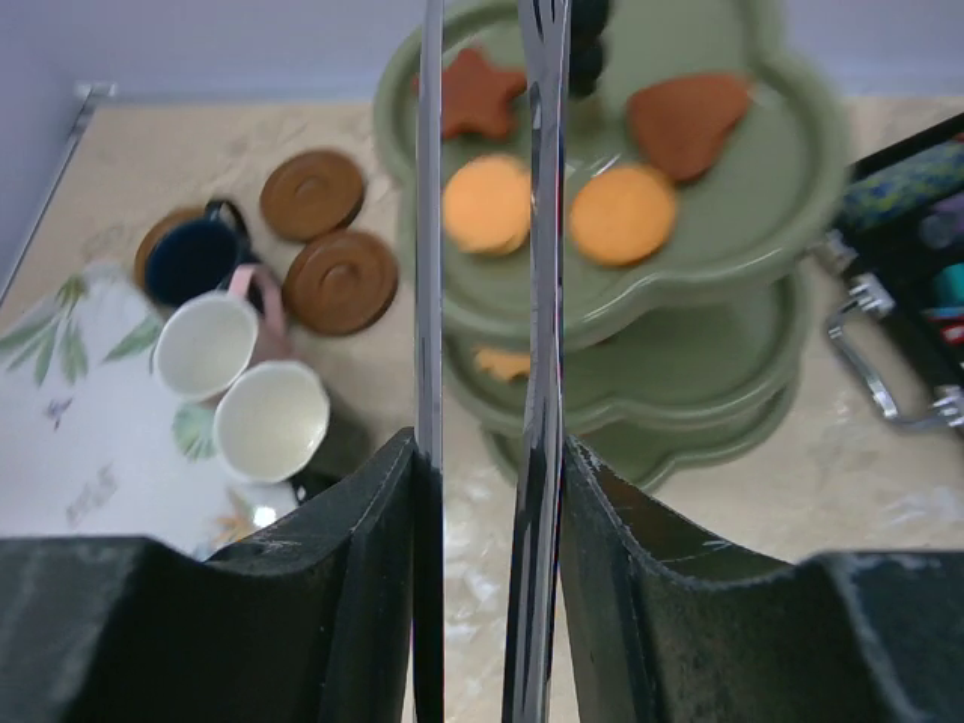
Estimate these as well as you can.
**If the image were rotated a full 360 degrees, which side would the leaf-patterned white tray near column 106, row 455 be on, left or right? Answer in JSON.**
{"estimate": "left"}

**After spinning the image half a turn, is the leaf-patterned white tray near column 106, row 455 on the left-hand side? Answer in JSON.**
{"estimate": "no"}

